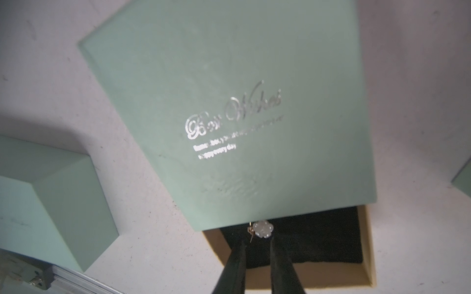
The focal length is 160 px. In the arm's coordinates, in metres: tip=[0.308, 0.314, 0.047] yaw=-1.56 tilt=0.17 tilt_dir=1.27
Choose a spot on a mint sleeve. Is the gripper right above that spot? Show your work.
Mint sleeve: pixel (229, 114)
Going straight down, the gripper lands at: (252, 226)
Error right in the image ~ -0.009 m
Error up in the image ~ 0.070 m
Image right, in the arm's axes = (cos(yaw), sin(yaw)) = (cos(-1.56), sin(-1.56)) = (0.011, -1.000)
Image up, in the arm's axes = (-sin(yaw), cos(yaw)) = (1.000, 0.011)
Move = error right * image right + error up * image up = -0.009 * (0.011, -1.000) + 0.070 * (1.000, 0.011) = (0.070, 0.010) m
New position = tip + move = (0.308, 0.314) + (0.070, 0.010) = (0.378, 0.324) m
Length of the move = sqrt(0.070**2 + 0.010**2) = 0.071 m
Lined up (within 0.02 m)? 0.071 >= 0.02, so no
